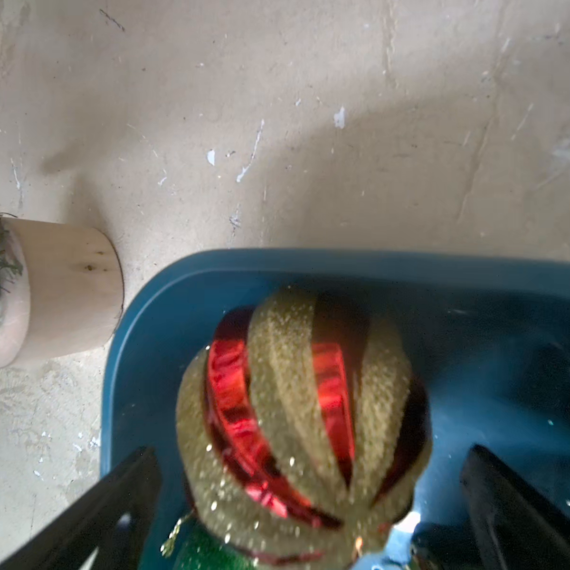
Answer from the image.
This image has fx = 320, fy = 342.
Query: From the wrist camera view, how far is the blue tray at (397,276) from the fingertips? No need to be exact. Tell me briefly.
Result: I'd put it at 6cm.
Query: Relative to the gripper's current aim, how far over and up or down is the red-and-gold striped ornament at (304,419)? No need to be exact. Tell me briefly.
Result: Just 0cm left and 3cm up.
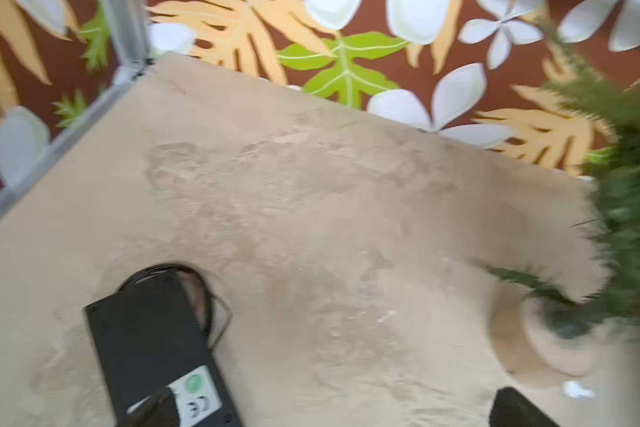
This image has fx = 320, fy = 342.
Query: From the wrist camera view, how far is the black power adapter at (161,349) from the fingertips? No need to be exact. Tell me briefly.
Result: I'd put it at 19cm.
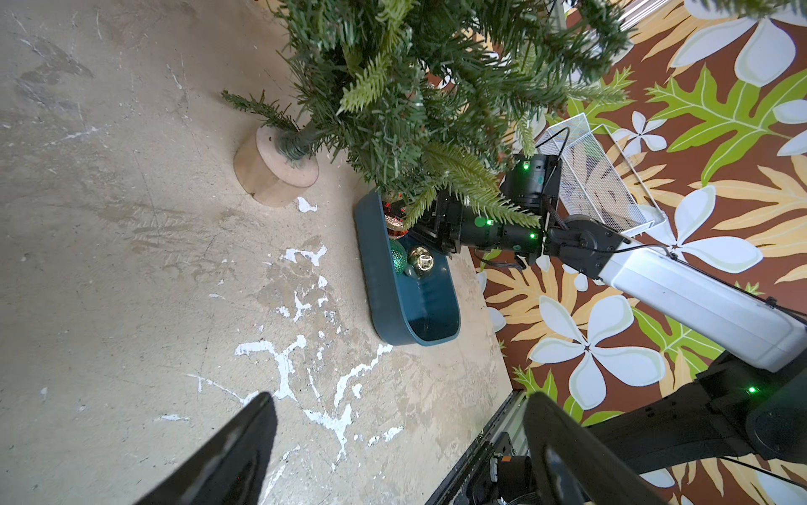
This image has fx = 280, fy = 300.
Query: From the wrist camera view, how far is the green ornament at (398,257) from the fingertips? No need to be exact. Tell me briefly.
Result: I'd put it at 31cm.
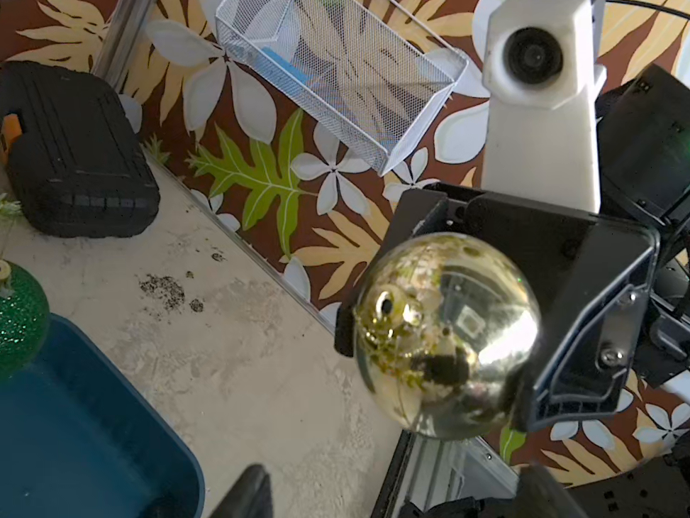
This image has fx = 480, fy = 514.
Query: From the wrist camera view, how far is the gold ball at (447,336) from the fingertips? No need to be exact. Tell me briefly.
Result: I'd put it at 4cm.
